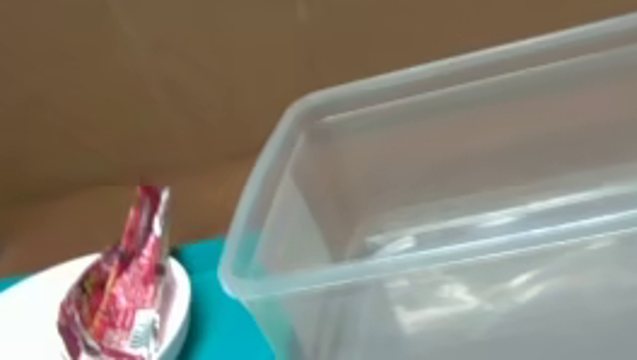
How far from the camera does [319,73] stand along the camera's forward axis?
636 mm

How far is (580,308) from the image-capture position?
11.82 inches

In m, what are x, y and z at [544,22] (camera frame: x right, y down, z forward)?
(0.172, -0.119, 0.583)

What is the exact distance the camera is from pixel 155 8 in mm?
632

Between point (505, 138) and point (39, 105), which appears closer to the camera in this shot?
point (505, 138)

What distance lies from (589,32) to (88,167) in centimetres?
47.7

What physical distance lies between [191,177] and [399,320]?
1.341 feet

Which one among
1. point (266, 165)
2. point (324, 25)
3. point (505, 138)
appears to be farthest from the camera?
point (324, 25)

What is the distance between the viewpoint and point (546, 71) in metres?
0.419

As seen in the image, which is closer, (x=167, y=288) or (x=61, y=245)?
(x=167, y=288)

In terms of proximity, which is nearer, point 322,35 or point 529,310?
point 529,310

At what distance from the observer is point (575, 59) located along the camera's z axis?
415 mm

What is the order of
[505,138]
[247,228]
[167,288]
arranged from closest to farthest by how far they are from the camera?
[247,228] < [505,138] < [167,288]

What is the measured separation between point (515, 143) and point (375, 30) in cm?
20.2

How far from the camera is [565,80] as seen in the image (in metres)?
0.422

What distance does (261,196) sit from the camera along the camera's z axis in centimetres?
36.7

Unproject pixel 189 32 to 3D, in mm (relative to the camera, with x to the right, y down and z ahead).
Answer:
(-103, -119, 637)

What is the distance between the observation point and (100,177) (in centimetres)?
72.6

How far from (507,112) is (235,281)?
20.5 centimetres

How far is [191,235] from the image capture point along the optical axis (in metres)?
0.587

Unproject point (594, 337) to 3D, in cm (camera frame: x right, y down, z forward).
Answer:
(11.0, 6.2, 30.8)

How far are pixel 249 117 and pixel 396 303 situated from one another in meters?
0.397

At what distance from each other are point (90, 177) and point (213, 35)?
19.2 centimetres
